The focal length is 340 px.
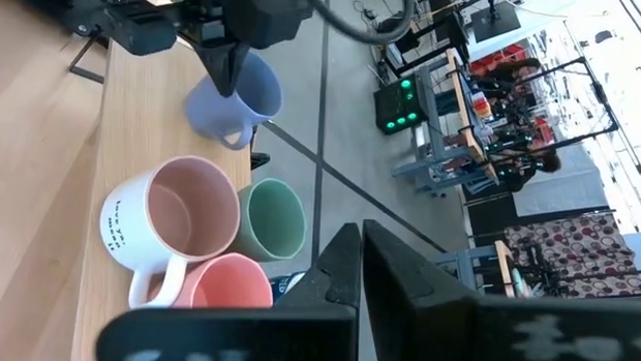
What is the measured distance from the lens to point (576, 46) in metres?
3.23

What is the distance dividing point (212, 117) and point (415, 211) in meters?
3.27

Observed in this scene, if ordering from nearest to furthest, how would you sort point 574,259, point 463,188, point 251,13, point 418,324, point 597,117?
point 418,324, point 251,13, point 597,117, point 574,259, point 463,188

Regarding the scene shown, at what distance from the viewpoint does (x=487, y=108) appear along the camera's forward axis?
3.06 meters

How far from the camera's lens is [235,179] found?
449mm

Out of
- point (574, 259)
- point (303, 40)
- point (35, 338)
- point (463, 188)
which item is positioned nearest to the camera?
point (35, 338)

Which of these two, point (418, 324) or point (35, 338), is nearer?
point (418, 324)

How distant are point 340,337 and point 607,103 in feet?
13.05

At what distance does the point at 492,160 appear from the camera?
3.23 meters

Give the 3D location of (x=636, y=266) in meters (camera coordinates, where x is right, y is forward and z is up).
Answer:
(3.245, 3.430, -0.882)

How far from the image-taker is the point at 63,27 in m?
0.47

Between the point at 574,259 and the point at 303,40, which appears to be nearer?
the point at 303,40

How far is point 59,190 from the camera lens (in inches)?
16.07

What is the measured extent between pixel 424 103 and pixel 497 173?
3.543 ft

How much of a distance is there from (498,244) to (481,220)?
2.22 m

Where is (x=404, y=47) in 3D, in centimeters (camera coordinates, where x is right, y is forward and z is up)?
(98.6, 391.5, 156.2)

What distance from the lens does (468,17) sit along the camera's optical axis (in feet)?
11.31

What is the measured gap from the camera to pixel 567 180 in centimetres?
412.2

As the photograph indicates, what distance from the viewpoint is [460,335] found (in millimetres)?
42

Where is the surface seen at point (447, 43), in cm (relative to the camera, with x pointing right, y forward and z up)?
(133.7, 352.6, 144.1)

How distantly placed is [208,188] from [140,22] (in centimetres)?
16.0

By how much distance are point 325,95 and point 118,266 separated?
2.49 metres

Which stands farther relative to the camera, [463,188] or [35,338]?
[463,188]
